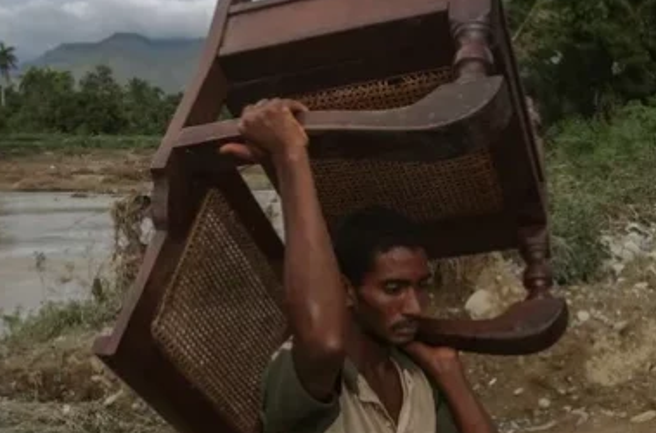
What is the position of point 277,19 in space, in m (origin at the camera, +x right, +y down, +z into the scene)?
(-0.10, -0.36, 1.95)

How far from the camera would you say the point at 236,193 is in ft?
6.41

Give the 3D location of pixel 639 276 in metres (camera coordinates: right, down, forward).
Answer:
(1.50, 0.30, 5.12)

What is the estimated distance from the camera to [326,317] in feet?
4.88

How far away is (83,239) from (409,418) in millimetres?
17983

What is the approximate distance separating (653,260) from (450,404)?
12.4 ft

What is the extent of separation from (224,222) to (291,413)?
1.52 ft

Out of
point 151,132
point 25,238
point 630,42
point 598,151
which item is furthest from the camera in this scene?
point 151,132

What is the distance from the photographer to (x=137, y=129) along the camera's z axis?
51803mm

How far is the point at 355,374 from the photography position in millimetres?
1729

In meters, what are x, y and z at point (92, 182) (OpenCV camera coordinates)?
(-8.49, -1.22, 36.76)

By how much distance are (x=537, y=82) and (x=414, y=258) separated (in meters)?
15.8

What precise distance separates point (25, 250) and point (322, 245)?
673 inches

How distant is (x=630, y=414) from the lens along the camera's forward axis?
4.16 m

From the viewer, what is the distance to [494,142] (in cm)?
182

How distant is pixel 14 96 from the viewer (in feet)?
195

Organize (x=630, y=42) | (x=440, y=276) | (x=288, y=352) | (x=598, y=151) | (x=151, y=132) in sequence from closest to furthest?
(x=288, y=352) → (x=440, y=276) → (x=598, y=151) → (x=630, y=42) → (x=151, y=132)

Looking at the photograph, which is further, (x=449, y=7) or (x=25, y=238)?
(x=25, y=238)

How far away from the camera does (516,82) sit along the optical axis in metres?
1.94

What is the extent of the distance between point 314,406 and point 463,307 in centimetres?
353

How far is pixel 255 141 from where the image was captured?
5.12ft

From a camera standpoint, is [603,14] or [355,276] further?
[603,14]
